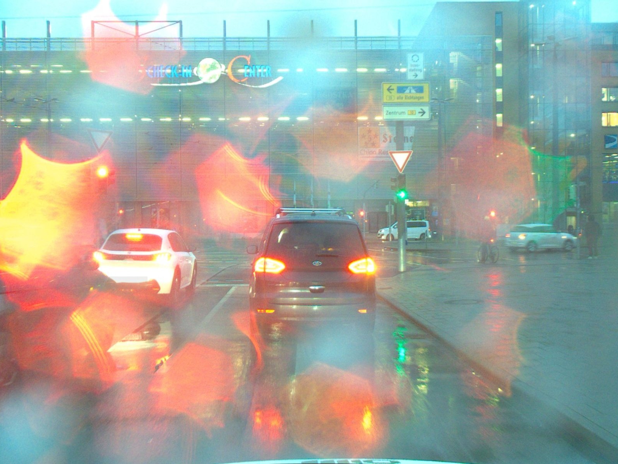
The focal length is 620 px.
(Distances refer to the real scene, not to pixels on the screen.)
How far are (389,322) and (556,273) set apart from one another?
36.0ft

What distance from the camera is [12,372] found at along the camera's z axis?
15.0 feet

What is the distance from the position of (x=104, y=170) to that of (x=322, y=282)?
14.0m

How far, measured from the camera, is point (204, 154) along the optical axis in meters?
75.9

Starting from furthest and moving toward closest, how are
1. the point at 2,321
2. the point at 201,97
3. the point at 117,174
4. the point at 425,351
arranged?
the point at 201,97 > the point at 117,174 > the point at 425,351 > the point at 2,321

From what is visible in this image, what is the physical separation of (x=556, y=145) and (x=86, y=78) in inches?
1147

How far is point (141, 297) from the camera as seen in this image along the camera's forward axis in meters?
12.1

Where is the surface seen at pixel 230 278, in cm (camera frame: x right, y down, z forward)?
(-103, 58, 817)

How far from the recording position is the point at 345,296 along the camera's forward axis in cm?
828

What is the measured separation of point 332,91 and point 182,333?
1154cm

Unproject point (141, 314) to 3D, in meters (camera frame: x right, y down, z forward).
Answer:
(-3.22, 1.50, 12.04)

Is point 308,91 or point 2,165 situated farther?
point 2,165

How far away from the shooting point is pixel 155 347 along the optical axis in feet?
39.5

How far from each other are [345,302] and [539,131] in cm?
1443

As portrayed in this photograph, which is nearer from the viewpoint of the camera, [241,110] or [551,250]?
[551,250]

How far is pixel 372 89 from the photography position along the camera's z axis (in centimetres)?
2123

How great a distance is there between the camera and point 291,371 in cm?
807

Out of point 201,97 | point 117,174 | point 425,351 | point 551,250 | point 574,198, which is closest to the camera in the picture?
point 425,351

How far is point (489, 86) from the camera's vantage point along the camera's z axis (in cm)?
2073

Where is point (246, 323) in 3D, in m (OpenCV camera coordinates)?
(-0.81, 1.13, 8.10)

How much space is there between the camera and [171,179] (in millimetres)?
75854

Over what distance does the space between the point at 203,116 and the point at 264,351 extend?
70319mm

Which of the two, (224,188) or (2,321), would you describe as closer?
(2,321)
